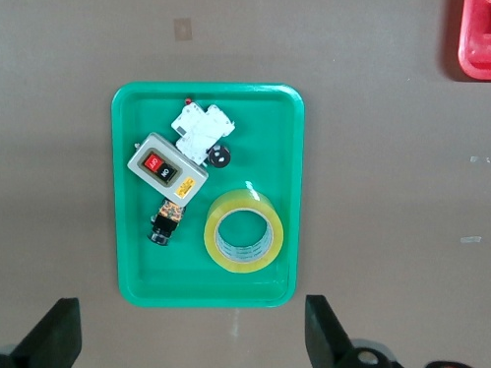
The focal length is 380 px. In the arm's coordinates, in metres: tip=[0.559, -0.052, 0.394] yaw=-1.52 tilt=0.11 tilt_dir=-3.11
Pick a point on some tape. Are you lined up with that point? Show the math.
Tape: at (245, 259)
Where the gripper would land: (211, 154)
Gap right in the picture ≈ 0.045 m
Gap up in the picture ≈ -0.154 m
Picture right, in the arm's axes = (cos(yaw), sin(yaw)) = (cos(-1.52), sin(-1.52)) = (0.051, -0.999)
Picture up, in the arm's axes = (-sin(yaw), cos(yaw)) = (0.999, 0.051)
Move = gap right × picture right + gap up × picture up = 0.045 × (0.051, -0.999) + (-0.154) × (0.999, 0.051) = (-0.152, -0.053) m
New position = tip + move = (0.559, -0.052) + (-0.152, -0.053) = (0.407, -0.105) m
Distance to move = √((-0.152)² + (-0.053)²) = 0.161 m
Lined up (within 0.02 m)? 0.161 ≥ 0.02, so no
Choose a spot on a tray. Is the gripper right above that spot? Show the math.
Tray: at (177, 274)
Where the gripper would land: (211, 154)
Gap right in the picture ≈ -0.058 m
Gap up in the picture ≈ -0.197 m
Picture right, in the arm's axes = (cos(yaw), sin(yaw)) = (cos(-1.52), sin(-1.52)) = (0.051, -0.999)
Picture up, in the arm's axes = (-sin(yaw), cos(yaw)) = (0.999, 0.051)
Move = gap right × picture right + gap up × picture up = -0.058 × (0.051, -0.999) + (-0.197) × (0.999, 0.051) = (-0.200, 0.048) m
New position = tip + move = (0.559, -0.052) + (-0.200, 0.048) = (0.359, -0.004) m
Distance to move = √((-0.200)² + 0.048²) = 0.206 m
Lined up (within 0.02 m)? 0.206 ≥ 0.02, so no
